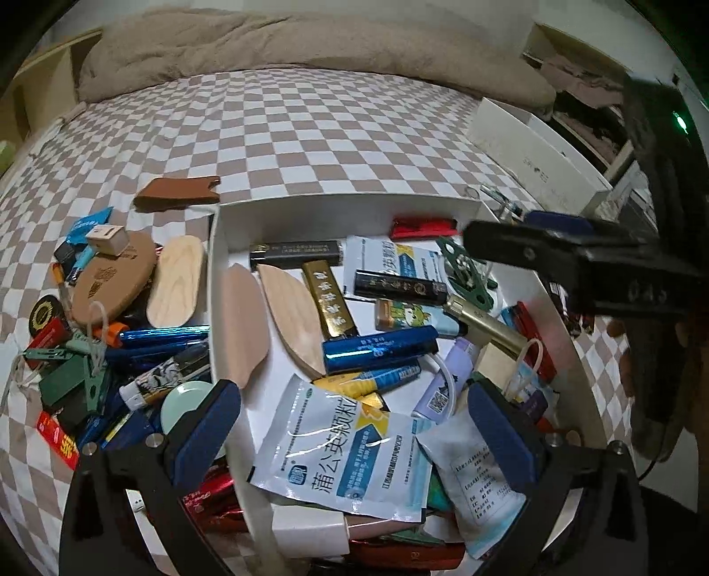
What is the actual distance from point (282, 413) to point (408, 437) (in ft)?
0.241

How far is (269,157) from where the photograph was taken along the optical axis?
0.317m

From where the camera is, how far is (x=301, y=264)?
8.76 inches

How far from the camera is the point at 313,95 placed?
46.0cm

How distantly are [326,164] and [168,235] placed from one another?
0.702ft

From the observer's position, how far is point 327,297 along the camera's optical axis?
0.204m

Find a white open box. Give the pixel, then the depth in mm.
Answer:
(345, 205), 226 mm

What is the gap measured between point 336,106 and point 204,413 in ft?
1.847

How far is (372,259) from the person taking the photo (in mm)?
236

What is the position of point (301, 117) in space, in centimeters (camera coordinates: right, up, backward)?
(-8.7, 32.3, -39.5)

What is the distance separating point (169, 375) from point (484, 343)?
0.765 feet

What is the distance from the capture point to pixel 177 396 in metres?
0.131

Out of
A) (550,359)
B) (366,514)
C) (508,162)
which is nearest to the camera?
(366,514)

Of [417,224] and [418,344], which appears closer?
[418,344]

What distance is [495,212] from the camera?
13.04 inches

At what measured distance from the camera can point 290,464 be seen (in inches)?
4.77

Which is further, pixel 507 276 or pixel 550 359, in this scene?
pixel 507 276

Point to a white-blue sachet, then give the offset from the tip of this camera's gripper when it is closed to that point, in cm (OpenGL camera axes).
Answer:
[350,457], offset (0.0, -5.0, 0.0)

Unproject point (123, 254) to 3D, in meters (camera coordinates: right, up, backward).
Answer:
(-0.190, 0.038, -0.165)
